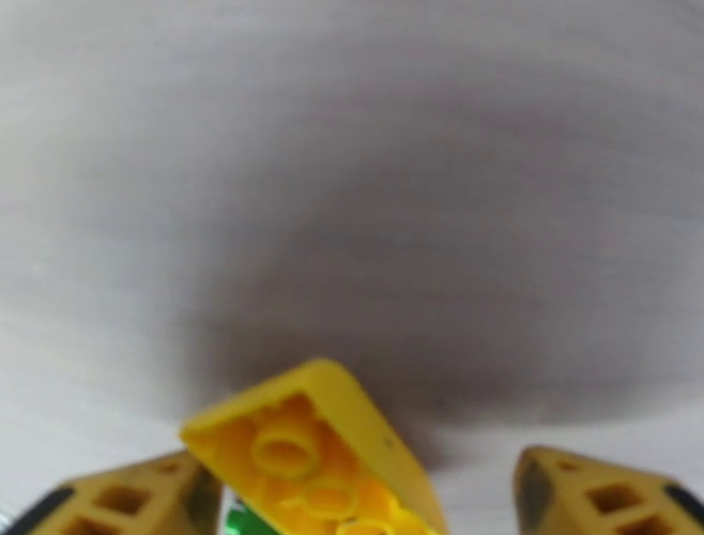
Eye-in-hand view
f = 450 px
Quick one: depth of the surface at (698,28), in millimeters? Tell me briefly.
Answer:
About 61 millimetres.
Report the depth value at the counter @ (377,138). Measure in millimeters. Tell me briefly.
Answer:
76 millimetres from the camera.
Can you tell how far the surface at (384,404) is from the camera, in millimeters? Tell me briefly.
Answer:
Approximately 99 millimetres.
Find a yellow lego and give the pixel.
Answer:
(312,459)
